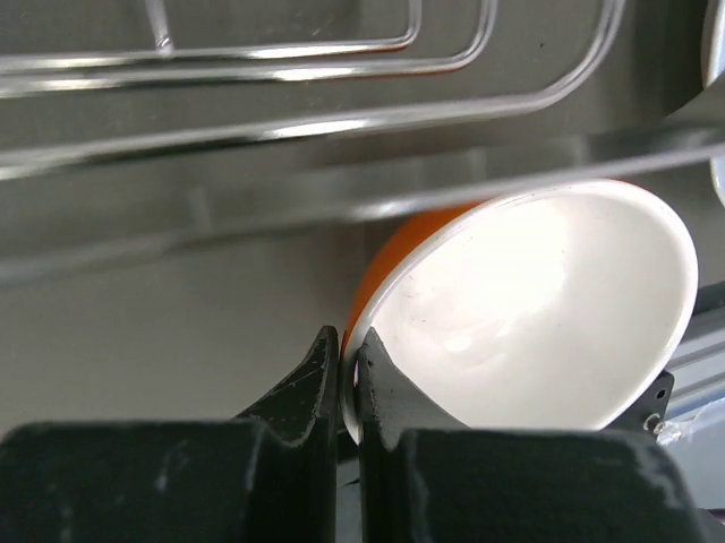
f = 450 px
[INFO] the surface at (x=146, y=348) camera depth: 15.5 cm
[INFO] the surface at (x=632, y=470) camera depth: 3.2 cm
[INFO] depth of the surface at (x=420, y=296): 17.0 cm
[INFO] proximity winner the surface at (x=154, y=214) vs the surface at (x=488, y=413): the surface at (x=154, y=214)
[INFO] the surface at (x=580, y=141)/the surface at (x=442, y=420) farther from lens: the surface at (x=580, y=141)
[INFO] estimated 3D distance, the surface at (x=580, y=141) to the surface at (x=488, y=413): 11.7 cm
